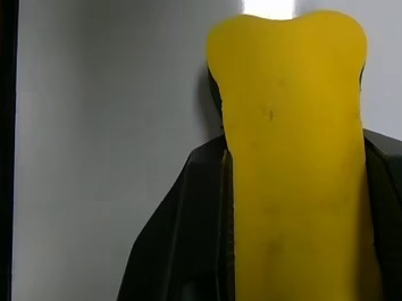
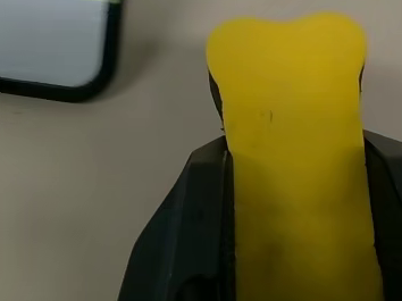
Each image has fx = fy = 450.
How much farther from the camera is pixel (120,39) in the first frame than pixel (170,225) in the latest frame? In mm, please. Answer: 44
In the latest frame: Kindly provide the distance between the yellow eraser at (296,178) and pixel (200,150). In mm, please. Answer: 19
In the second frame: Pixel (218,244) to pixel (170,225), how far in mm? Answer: 9
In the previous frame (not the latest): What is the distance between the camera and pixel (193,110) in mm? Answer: 116
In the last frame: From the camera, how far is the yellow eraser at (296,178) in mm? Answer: 82
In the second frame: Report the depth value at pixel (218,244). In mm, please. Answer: 67
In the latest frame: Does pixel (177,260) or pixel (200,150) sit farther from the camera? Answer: pixel (200,150)
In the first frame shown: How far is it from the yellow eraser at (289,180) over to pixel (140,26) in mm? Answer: 60
